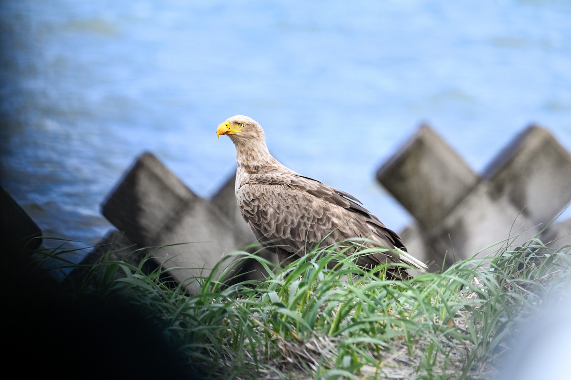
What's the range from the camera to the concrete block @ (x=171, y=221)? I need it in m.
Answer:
4.09 metres.
